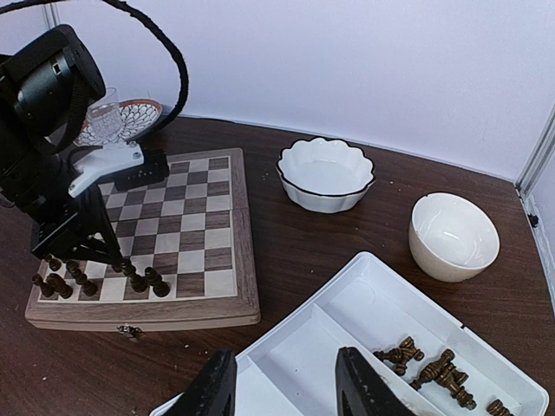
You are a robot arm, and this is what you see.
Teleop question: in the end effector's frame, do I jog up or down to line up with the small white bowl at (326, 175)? Down.
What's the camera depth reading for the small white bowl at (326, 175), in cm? 44.7 centimeters.
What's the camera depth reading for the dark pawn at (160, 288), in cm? 27.1 centimeters.
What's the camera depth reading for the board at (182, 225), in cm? 34.8 centimeters.
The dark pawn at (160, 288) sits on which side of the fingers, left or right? Left.
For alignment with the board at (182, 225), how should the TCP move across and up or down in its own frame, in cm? 12.5 centimeters to the left / 7.5 centimeters down.
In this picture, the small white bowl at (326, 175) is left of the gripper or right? Right.
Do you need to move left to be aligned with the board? Yep.
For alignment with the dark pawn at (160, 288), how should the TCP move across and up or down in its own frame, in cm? 12.4 centimeters to the left / 9.8 centimeters down.
